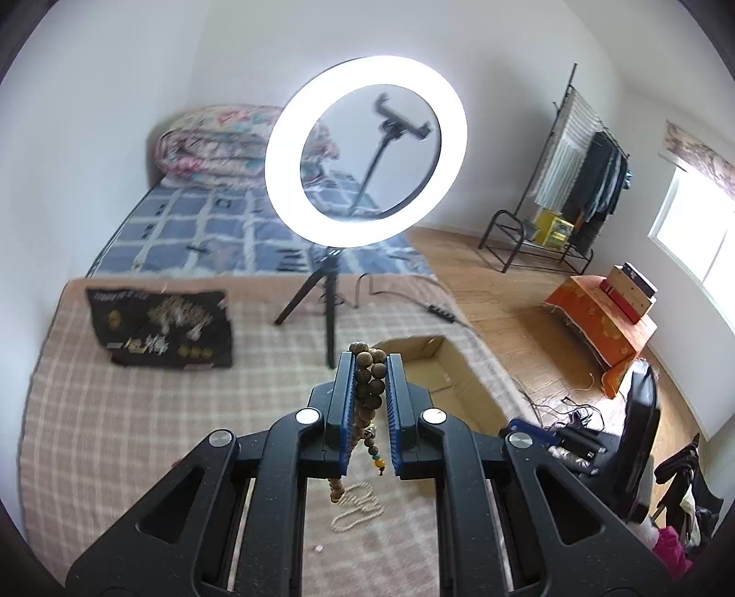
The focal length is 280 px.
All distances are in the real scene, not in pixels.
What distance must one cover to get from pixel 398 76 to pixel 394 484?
49.9 cm

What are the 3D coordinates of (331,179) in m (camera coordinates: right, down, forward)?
(-0.192, -0.574, 1.396)

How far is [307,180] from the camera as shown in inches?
43.65

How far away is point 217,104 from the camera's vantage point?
1071 mm

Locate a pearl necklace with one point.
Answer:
(359,508)

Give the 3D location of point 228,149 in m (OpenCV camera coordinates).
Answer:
(-0.533, -0.533, 0.891)

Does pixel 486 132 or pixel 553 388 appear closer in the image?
pixel 553 388

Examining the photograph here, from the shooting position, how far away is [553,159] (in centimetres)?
151.6

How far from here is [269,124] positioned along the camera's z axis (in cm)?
88.3

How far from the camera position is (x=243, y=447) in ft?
0.219

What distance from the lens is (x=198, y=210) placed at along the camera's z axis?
79.0cm

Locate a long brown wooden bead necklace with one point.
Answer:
(370, 384)

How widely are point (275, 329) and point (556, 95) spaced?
8.580 ft

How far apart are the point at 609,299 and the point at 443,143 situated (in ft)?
6.043

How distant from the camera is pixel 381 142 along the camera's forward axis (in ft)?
0.977

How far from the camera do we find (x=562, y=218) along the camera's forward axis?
6.189 feet

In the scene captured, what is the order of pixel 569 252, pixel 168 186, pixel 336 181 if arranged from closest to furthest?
pixel 168 186
pixel 336 181
pixel 569 252

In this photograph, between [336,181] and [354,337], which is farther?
[336,181]

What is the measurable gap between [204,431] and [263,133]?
97.2 centimetres
